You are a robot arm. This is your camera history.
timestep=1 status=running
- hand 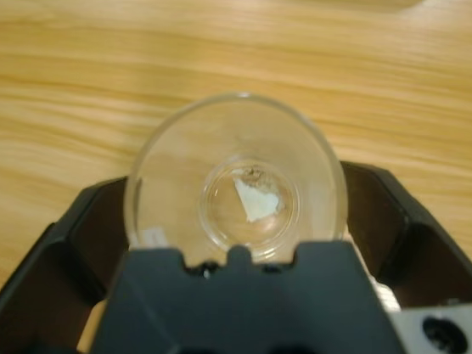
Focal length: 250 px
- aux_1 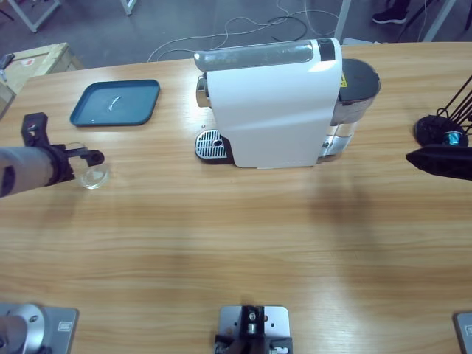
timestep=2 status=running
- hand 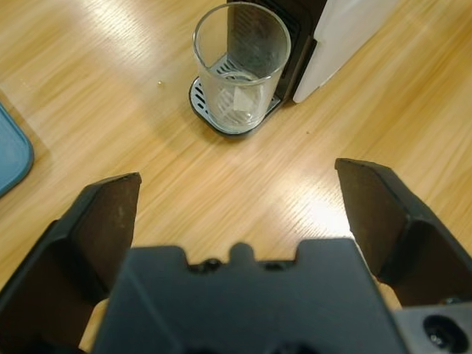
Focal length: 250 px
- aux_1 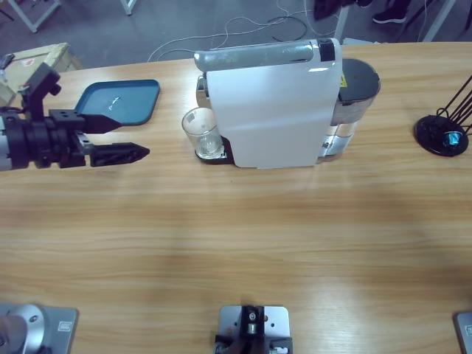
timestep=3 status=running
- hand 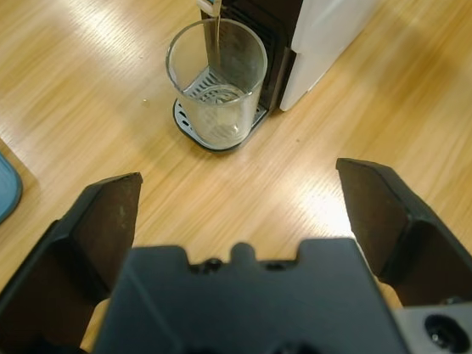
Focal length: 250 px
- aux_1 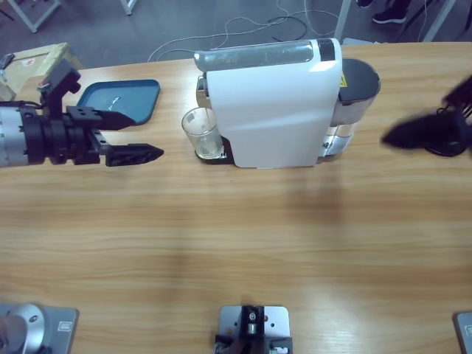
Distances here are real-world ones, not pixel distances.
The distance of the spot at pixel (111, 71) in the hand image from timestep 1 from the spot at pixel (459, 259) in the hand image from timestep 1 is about 218 mm.
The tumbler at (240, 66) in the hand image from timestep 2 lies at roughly 276 mm from the camera.
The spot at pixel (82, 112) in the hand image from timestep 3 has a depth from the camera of 290 mm.
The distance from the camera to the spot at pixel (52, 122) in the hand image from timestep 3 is 286 mm.
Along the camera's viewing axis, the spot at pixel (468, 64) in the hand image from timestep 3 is 322 mm out.
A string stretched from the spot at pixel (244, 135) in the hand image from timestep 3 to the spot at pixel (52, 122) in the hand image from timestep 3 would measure 218 mm.
